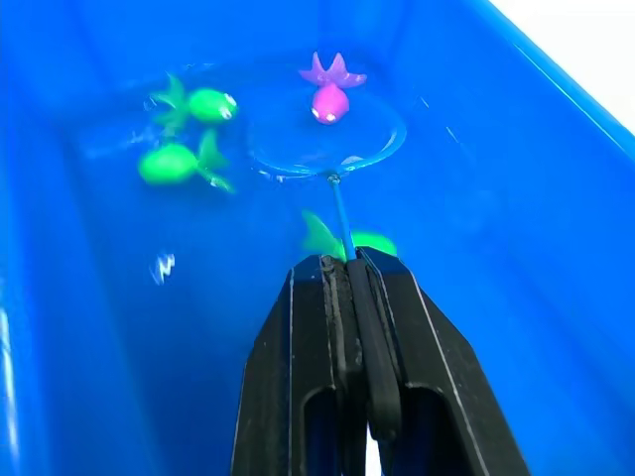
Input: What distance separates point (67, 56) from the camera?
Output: 17.0 centimetres
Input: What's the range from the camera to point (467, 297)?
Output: 15.4 centimetres
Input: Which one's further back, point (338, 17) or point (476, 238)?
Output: Point (338, 17)
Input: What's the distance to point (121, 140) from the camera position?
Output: 17.6 centimetres
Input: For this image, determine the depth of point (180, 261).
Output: 15.3 centimetres
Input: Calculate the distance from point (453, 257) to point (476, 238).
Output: 1.4 centimetres
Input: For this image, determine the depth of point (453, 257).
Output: 16.1 centimetres
